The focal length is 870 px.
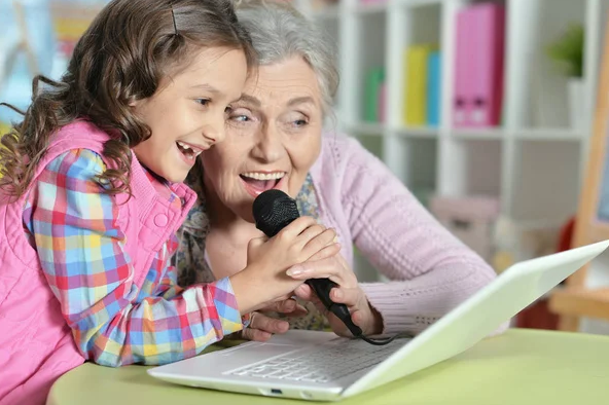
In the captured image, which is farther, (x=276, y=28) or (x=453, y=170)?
(x=453, y=170)

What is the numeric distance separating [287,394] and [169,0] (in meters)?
0.55

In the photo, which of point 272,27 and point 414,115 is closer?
point 272,27

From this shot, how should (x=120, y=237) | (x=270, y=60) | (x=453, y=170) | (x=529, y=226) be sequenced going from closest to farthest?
(x=120, y=237)
(x=270, y=60)
(x=529, y=226)
(x=453, y=170)

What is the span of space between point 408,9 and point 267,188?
2.59m

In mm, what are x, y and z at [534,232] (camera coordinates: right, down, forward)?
(801, 106, 3029)

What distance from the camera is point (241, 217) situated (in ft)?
4.83

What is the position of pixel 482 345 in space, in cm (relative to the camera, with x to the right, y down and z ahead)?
(25, 20, 123)

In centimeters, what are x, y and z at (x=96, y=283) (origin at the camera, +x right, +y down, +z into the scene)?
(-25, 10, 103)

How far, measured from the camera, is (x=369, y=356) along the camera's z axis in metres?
1.11

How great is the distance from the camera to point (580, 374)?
1085 mm

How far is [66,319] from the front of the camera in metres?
1.05

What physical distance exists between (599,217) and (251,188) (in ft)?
4.86

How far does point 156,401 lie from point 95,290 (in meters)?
0.16

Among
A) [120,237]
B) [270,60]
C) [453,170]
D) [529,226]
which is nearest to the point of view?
[120,237]

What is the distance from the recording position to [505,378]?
1053 mm

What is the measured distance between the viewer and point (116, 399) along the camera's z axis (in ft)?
3.16

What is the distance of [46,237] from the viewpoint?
1.02m

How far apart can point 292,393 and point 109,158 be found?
0.37 meters

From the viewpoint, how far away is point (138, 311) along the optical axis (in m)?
1.07

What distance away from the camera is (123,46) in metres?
1.12

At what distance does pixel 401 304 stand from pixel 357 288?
12cm

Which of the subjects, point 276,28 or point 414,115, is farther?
point 414,115
